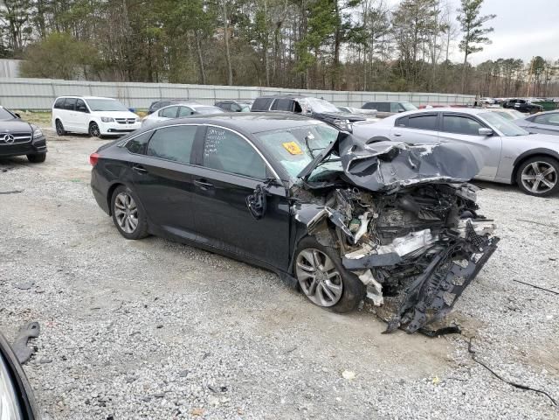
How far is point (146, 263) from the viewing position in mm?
4840

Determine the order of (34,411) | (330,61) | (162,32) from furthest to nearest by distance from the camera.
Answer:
(330,61)
(162,32)
(34,411)

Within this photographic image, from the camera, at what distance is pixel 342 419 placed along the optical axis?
259cm

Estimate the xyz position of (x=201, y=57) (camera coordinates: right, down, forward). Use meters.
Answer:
(-7.16, -13.96, 39.69)

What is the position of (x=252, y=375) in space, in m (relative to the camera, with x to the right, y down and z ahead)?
(-0.18, 1.14, 2.98)

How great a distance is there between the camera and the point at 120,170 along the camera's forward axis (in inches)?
211

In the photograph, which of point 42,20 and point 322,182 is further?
point 42,20

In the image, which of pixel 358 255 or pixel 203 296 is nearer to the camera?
pixel 358 255

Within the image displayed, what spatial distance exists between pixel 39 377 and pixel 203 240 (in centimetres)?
202

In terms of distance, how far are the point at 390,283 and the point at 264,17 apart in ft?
136

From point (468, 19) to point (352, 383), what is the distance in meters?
54.4

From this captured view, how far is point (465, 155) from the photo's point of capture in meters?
3.84

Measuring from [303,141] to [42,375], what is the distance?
3.02 m

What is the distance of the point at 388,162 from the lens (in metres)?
3.71

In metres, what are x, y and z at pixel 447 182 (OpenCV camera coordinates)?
(1.40, -0.23, 3.60)

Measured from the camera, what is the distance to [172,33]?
128ft

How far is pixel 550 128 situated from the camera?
1019 centimetres

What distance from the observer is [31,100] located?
86.2 feet

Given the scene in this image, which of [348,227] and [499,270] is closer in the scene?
[348,227]

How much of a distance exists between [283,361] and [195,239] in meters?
1.97

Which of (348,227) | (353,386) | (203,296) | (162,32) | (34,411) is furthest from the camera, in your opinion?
(162,32)

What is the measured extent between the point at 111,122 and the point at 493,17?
46.1 metres

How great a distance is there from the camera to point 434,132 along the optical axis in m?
8.78
